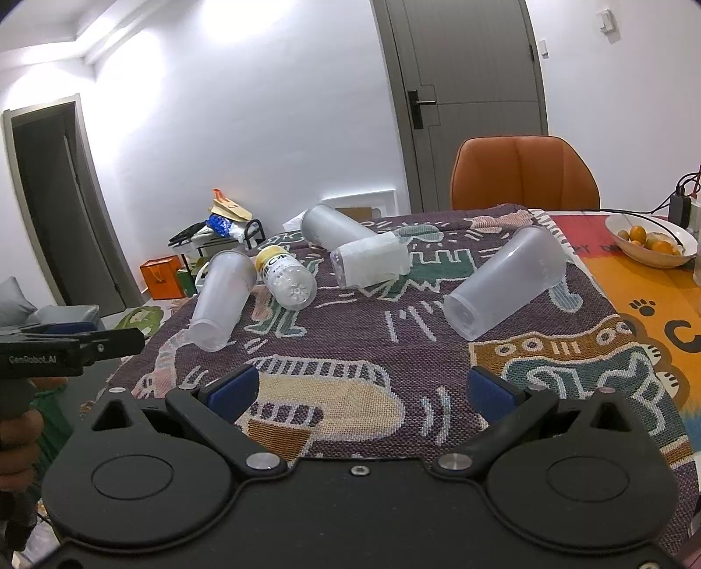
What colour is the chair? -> The chair is brownish orange.
Where along the depth axis is the spot at (98, 349), counting from the camera? Roughly is fine. Tell me briefly. -> About 6 inches.
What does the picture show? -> A black gripper with blue pads faces a patterned cloth on which several translucent plastic containers are lying, with a chair, a bowl of fruit and doors in the background.
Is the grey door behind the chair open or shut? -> Shut
